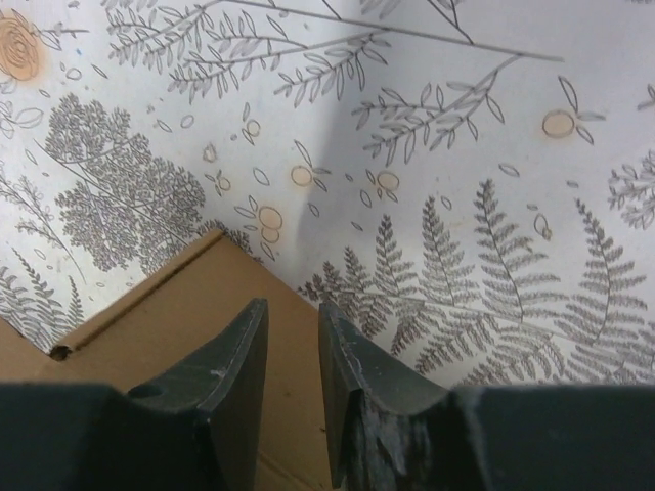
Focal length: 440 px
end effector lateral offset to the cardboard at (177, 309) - 4.1 cm to the left
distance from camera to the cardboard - 15.8 cm
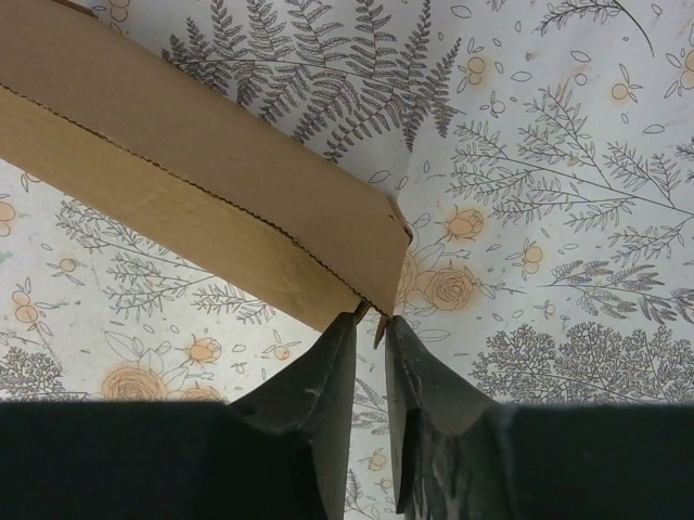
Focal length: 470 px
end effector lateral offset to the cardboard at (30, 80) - 9.9 cm to the left
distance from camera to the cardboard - 13.5 cm
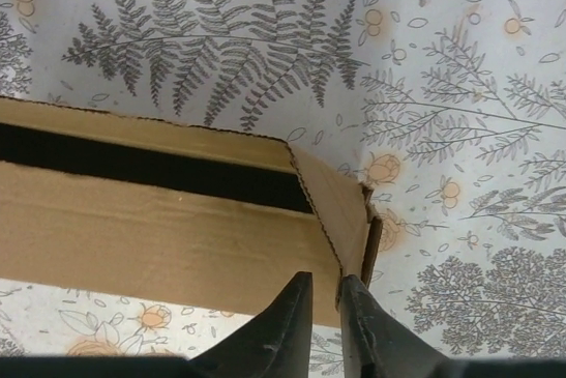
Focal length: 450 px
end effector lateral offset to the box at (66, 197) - 9.7 cm to the left
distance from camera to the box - 16.7 cm
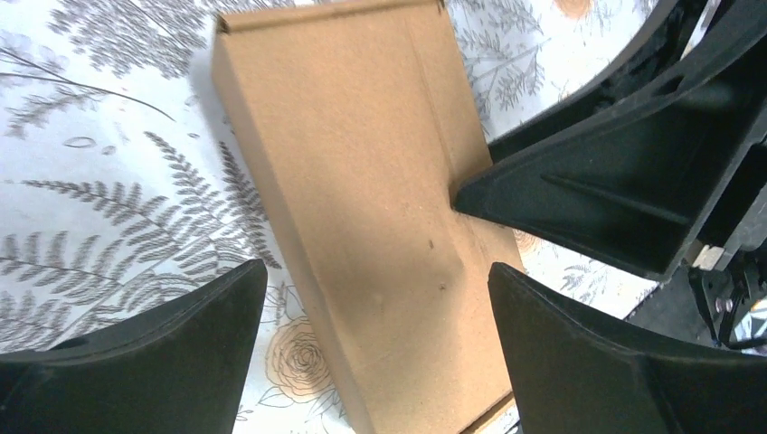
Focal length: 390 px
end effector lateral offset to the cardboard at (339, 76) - 1.4 cm to the left
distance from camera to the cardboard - 13.8 cm
